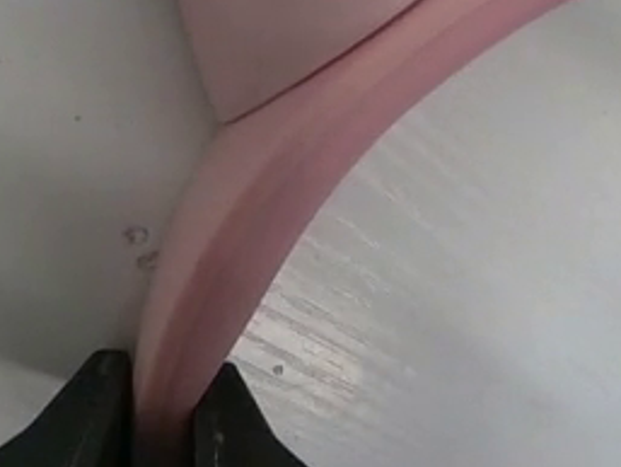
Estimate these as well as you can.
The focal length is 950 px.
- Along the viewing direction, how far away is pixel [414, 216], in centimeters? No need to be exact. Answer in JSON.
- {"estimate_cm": 15}
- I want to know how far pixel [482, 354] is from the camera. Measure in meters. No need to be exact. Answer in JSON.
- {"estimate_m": 0.16}
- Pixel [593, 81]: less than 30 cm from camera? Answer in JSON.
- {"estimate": true}
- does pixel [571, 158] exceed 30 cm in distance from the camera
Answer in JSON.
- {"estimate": false}
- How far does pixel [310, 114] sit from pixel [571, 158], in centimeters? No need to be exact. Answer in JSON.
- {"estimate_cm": 6}
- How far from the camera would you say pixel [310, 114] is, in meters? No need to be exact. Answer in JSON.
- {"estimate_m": 0.11}
